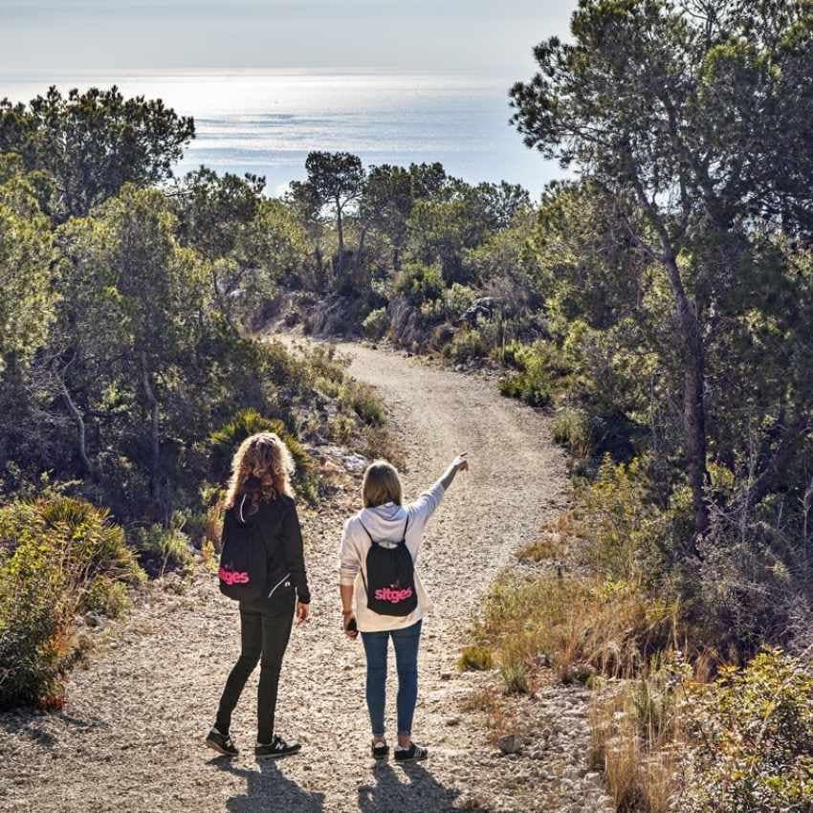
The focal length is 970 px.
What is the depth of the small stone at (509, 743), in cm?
662.1
